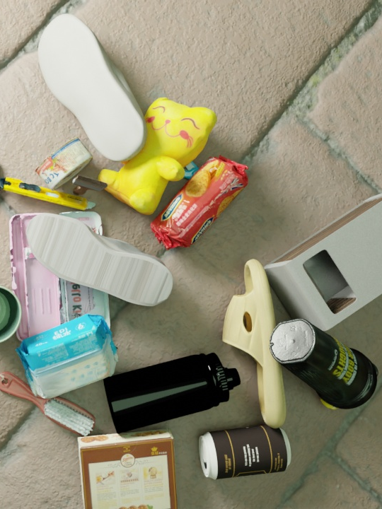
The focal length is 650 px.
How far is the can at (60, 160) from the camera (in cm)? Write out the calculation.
Edges: (42, 179), (86, 148)
Physical size across the view ≈ 8.4 cm
Apparent size = sqrt((86 - 42)^2 + (179 - 148)^2) = 54 px
Depth = focal length * physical size / apparent size = 650 * 8.4 / 54 = 101.1 cm
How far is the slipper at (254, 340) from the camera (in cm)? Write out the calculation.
Edges: (251, 259), (272, 428)
Physical size across the view ≈ 26.2 cm
Apparent size = sqrt((272 - 251)^2 + (428 - 259)^2) = 170 px
Depth = focal length * physical size / apparent size = 650 * 26.2 / 170 = 100.2 cm
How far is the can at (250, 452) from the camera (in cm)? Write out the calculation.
Edges: (199, 457), (290, 445)
Physical size across the view ≈ 14.1 cm
Apparent size = sqrt((290 - 199)^2 + (457 - 445)^2) = 92 px
Depth = focal length * physical size / apparent size = 650 * 14.1 / 92 = 99.6 cm
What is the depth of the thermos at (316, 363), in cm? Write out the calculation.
Edges: (280, 322), (367, 401)
Physical size across the view ≈ 17.6 cm
Apparent size = sqrt((367 - 280)^2 + (401 - 322)^2) = 118 px
Depth = focal length * physical size / apparent size = 650 * 17.6 / 118 = 96.9 cm
